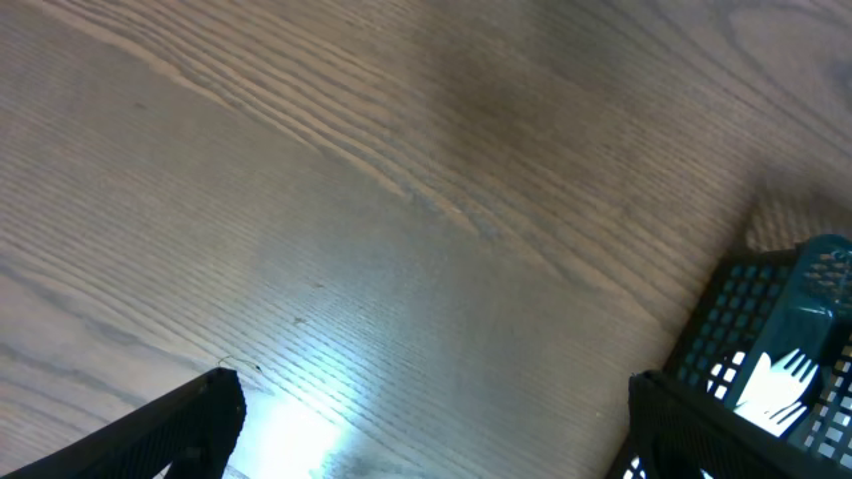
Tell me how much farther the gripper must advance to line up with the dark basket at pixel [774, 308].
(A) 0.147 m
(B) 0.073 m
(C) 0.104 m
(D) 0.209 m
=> A
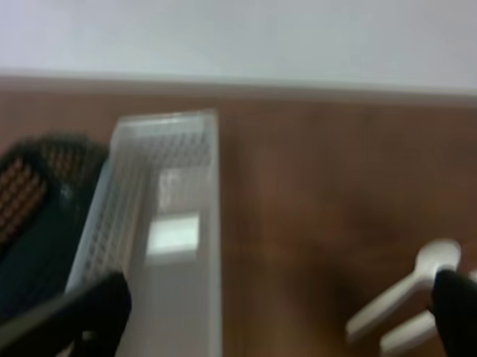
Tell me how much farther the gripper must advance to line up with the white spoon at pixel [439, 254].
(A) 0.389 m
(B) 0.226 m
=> B
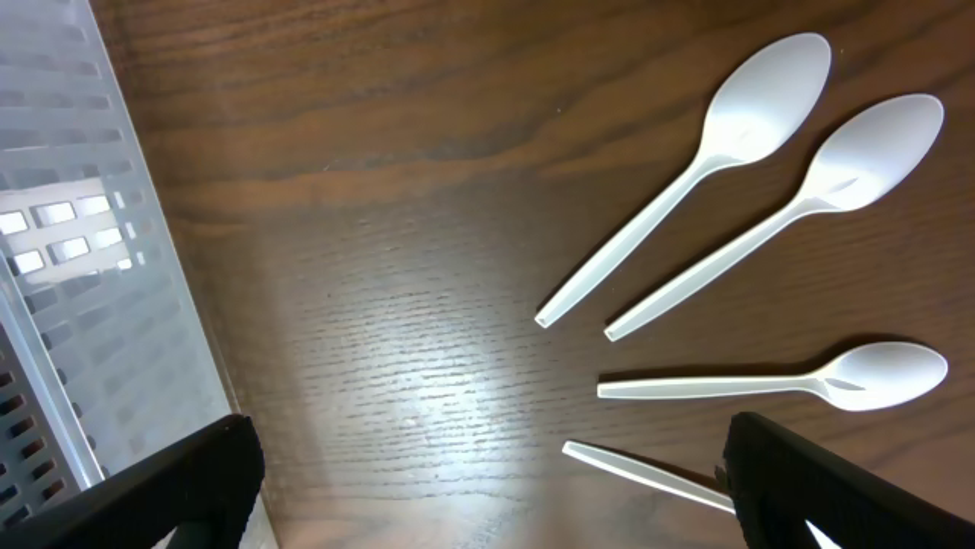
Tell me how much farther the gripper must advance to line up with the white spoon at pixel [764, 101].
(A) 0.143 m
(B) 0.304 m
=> A
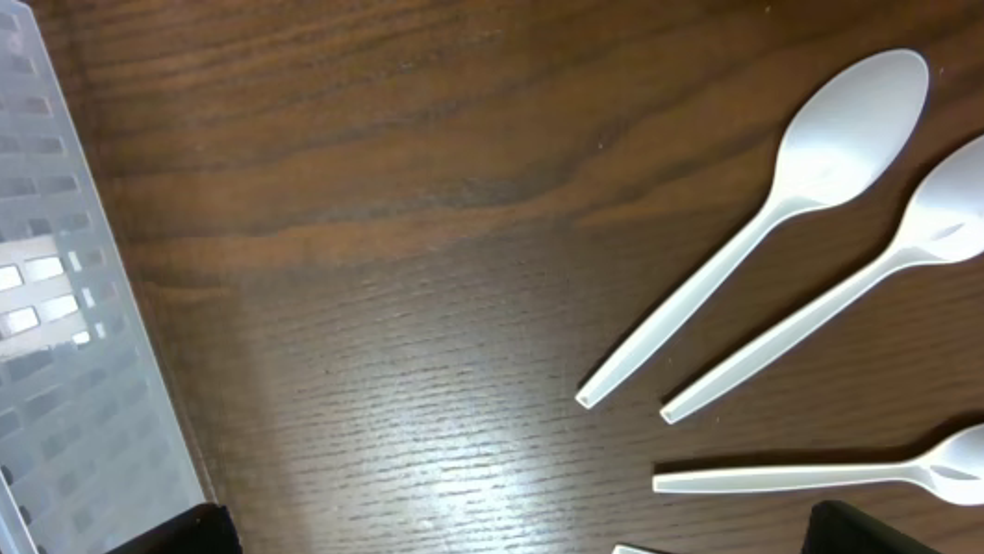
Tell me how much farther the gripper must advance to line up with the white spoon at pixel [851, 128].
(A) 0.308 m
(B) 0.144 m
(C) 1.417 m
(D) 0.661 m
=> B
